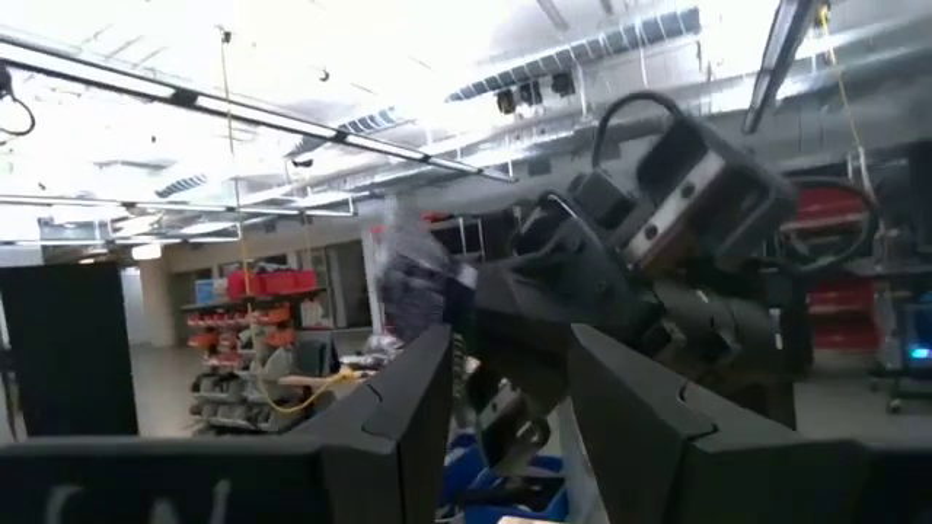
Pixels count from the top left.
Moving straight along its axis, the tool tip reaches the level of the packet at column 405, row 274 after 5.8 cm.
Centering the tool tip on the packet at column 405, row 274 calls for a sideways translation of 3.3 cm to the left.
